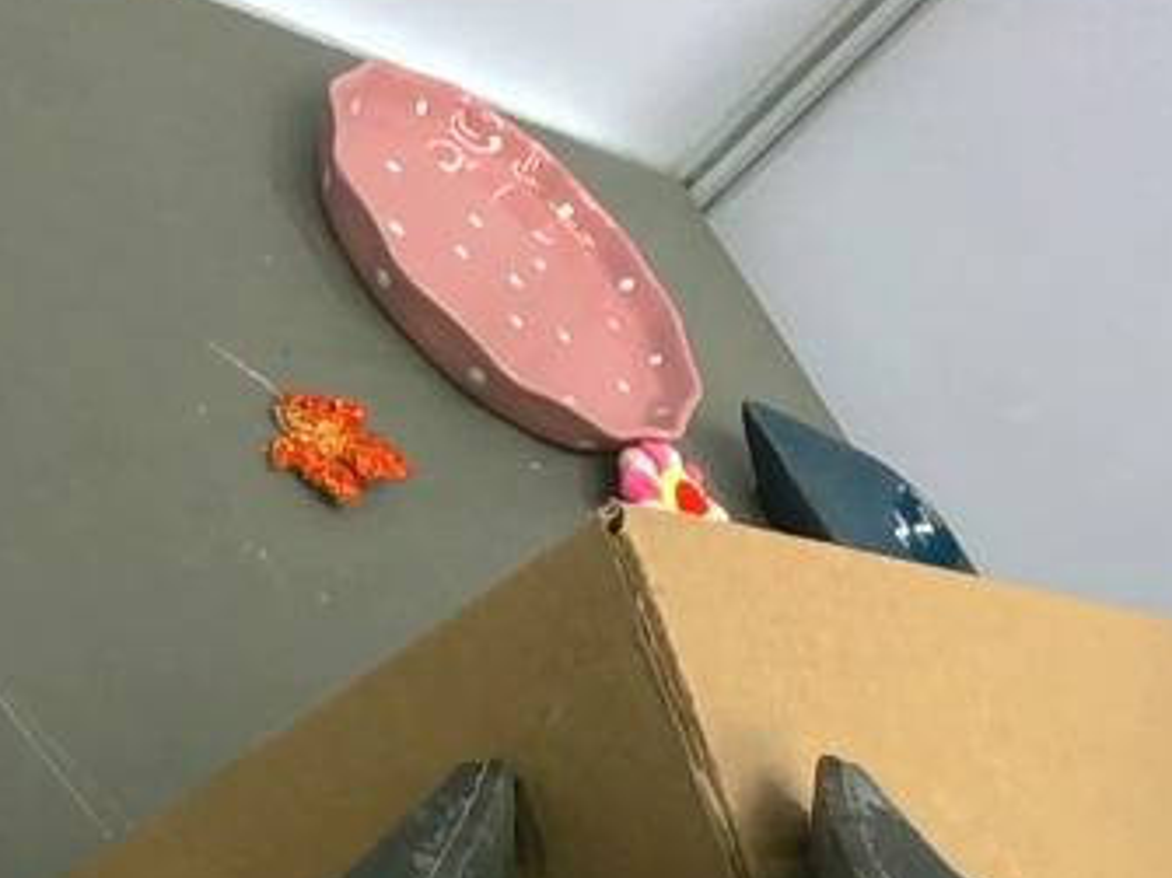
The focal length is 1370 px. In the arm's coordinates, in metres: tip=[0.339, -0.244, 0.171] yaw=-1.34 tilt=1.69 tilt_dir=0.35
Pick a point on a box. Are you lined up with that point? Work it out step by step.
Box: pixel (666, 673)
Where the gripper would land if lowered vertically: (656, 797)
Gap right in the picture ≈ -0.011 m
Gap up in the picture ≈ 0.003 m
Picture right, in the arm's axes = (cos(yaw), sin(yaw)) = (cos(-1.34), sin(-1.34)) = (0.229, -0.973)
Picture up, in the arm's axes = (-sin(yaw), cos(yaw)) = (0.973, 0.229)
Move = gap right * picture right + gap up * picture up = -0.011 * (0.229, -0.973) + 0.003 * (0.973, 0.229) = (0.000, 0.011) m
Target = tip + move = (0.339, -0.244) + (0.000, 0.011) = (0.339, -0.233) m
Distance to move = sqrt(0.000^2 + 0.011^2) = 0.011 m
Lined up (within 0.02 m)? 0.011 < 0.02, so yes
